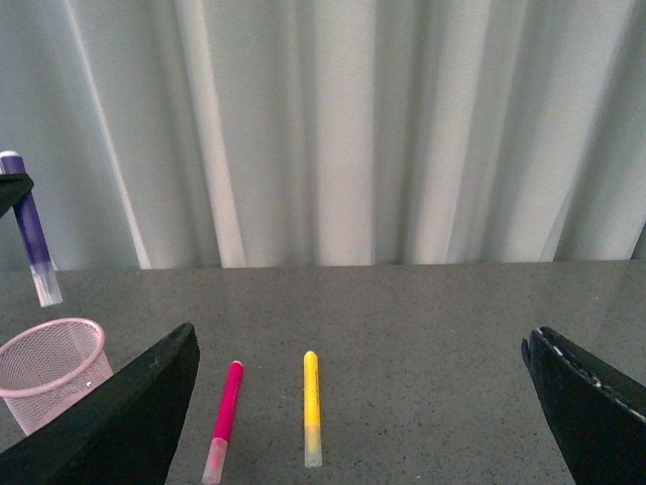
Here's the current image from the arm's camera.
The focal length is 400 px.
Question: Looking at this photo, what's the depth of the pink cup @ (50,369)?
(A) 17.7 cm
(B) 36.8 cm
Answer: B

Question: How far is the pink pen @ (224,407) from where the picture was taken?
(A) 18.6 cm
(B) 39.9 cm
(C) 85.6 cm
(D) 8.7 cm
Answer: B

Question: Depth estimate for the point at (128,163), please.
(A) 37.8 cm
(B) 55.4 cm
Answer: B

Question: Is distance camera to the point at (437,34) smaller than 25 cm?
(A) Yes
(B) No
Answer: B

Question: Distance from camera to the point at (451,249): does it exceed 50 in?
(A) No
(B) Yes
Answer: A

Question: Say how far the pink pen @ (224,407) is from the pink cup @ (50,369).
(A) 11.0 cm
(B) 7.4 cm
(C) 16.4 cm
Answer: C

